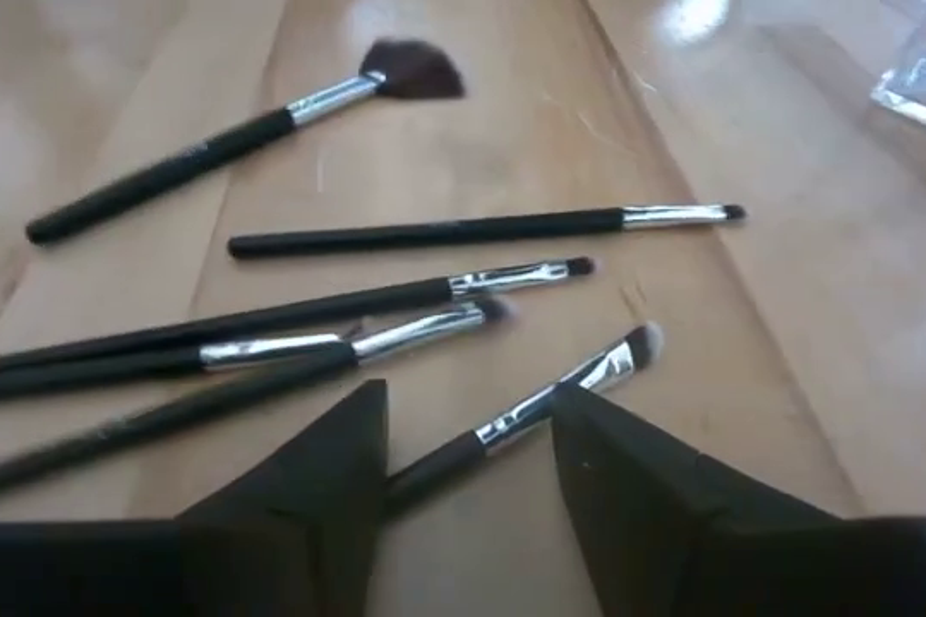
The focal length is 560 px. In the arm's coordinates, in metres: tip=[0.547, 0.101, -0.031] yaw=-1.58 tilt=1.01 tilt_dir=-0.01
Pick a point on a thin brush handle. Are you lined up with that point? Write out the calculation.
Thin brush handle: pixel (249, 136)
Going straight down, the gripper lands at: (472, 435)
Offset right in the picture ~ -0.065 m
Offset up in the picture ~ 0.097 m
Picture right, in the arm's axes = (cos(yaw), sin(yaw)) = (cos(-1.58), sin(-1.58)) = (-0.009, -1.000)
Picture up, in the arm's axes = (-sin(yaw), cos(yaw)) = (1.000, -0.009)
Move = offset right * picture right + offset up * picture up = -0.065 * (-0.009, -1.000) + 0.097 * (1.000, -0.009) = (0.098, 0.064) m
New position = tip + move = (0.547, 0.101) + (0.098, 0.064) = (0.645, 0.165) m
Distance to move = sqrt(0.098**2 + 0.064**2) = 0.117 m
Lined up (within 0.02 m)? 0.117 >= 0.02, so no
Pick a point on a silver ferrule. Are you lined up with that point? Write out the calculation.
Silver ferrule: pixel (311, 108)
Going straight down, the gripper lands at: (472, 435)
Offset right in the picture ~ -0.048 m
Offset up in the picture ~ 0.113 m
Picture right, in the arm's axes = (cos(yaw), sin(yaw)) = (cos(-1.58), sin(-1.58)) = (-0.009, -1.000)
Picture up, in the arm's axes = (-sin(yaw), cos(yaw)) = (1.000, -0.009)
Move = offset right * picture right + offset up * picture up = -0.048 * (-0.009, -1.000) + 0.113 * (1.000, -0.009) = (0.113, 0.047) m
New position = tip + move = (0.547, 0.101) + (0.113, 0.047) = (0.660, 0.148) m
Distance to move = sqrt(0.113**2 + 0.047**2) = 0.122 m
Lined up (within 0.02 m)? 0.122 >= 0.02, so no
